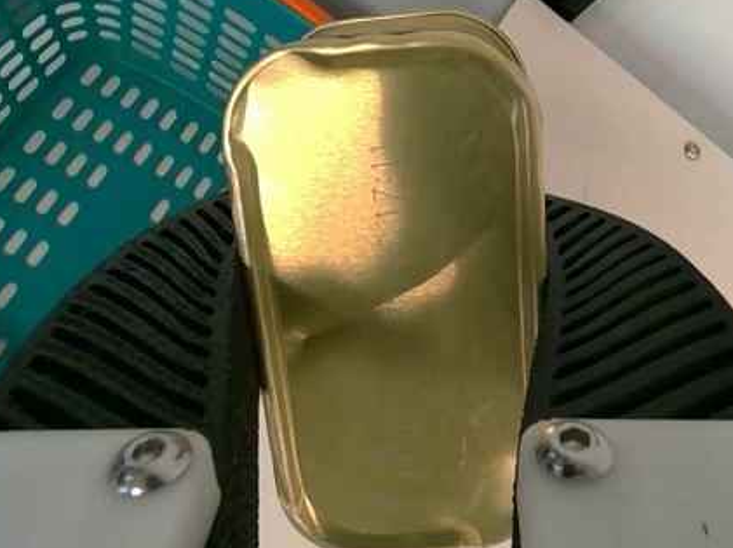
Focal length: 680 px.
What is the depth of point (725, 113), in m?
0.55
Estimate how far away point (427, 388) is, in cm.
11.0
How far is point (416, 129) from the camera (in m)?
0.10
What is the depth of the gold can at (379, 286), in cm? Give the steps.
True size ≈ 4.6 cm
Endpoints: (252, 296), (544, 274)
Size in the image = √((544 − 252)² + (296 − 274)²) = 293 px
Depth = focal length × true size ÷ size in the image = 680 × 4.6 ÷ 293 = 10.7 cm
